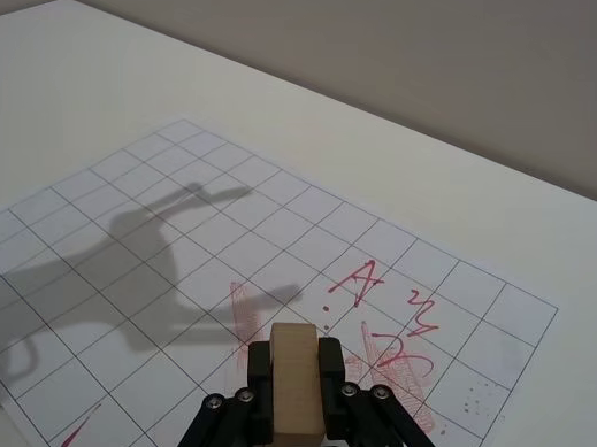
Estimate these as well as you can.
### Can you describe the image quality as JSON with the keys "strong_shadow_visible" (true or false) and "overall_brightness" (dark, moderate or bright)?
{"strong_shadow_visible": true, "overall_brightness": "moderate"}

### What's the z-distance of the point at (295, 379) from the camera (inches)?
Roughly 6.2 inches from the viewpoint.

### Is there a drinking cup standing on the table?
No, there isn't one.

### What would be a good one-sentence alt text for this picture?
A black gripper holds a tan block above a sheet of grid paper with red handwritten marks on a white table.

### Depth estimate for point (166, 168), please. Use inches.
13.2 inches, roughly.

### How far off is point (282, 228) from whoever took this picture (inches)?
Depth: 11.4 inches.

